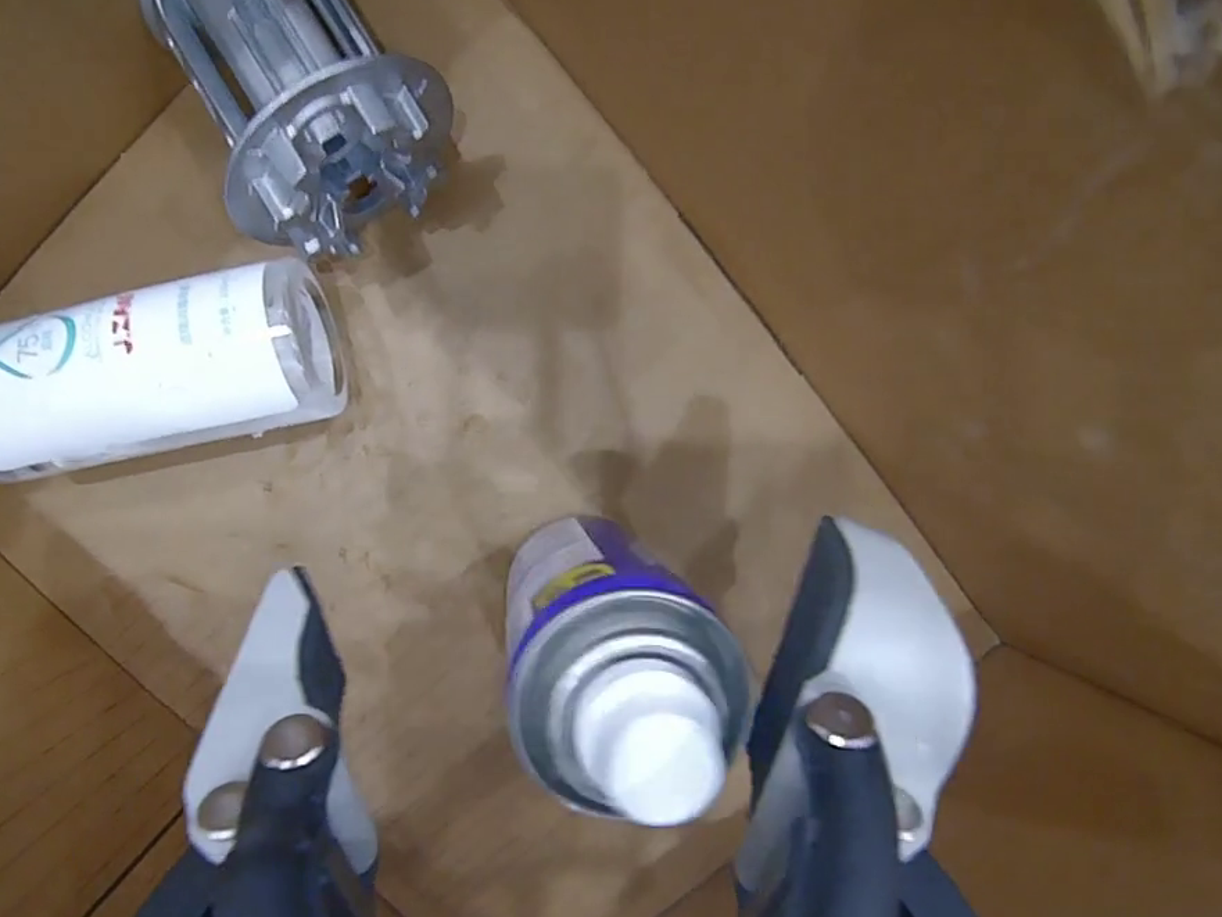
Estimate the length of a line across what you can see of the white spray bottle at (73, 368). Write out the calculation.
Actual size ~ 4.0 cm
Endpoints: (61, 309), (94, 468)
Size in pixels = sqrt((94 - 61)**2 + (468 - 309)**2) = 162 px
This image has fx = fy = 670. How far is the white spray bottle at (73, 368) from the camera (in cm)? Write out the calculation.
Distance from the camera = focal length * actual size / size in pixels = 670 * 4.0 / 162 = 16.5 cm
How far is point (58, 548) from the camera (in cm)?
19.8
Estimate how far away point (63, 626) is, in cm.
20.3
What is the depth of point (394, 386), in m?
0.193
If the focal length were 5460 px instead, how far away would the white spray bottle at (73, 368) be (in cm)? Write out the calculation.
Distance from the camera = focal length * actual size / size in pixels = 5460 * 4.0 / 162 = 134.8 cm
